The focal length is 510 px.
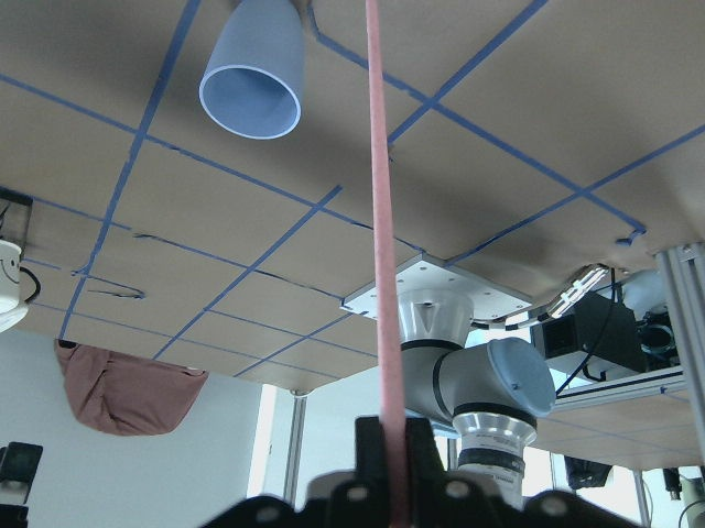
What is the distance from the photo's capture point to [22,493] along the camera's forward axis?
46.3cm

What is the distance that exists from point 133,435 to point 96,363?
0.351m

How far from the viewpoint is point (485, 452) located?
68.1cm

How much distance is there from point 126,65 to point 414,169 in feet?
1.088

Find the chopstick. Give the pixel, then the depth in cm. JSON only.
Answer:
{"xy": [379, 220], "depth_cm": 18.5}

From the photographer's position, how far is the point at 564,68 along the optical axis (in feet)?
1.565

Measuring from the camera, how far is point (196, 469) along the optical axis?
7.483ft

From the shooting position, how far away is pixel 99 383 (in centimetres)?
212.4

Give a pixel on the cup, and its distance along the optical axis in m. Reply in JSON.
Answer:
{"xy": [257, 83], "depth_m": 0.440}

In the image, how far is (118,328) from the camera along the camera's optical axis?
121.1 cm

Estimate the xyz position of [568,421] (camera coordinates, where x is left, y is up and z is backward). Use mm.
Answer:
(-589, -435, -1408)

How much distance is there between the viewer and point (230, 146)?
1.996 feet

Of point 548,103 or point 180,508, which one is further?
point 180,508

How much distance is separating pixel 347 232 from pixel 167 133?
0.285m

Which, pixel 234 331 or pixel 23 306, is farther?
pixel 234 331

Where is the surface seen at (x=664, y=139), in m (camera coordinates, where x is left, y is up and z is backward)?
(-0.332, 0.134, -0.547)

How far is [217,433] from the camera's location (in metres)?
2.372

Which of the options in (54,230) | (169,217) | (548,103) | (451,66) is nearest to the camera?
(451,66)

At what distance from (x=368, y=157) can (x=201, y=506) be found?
2.136 metres
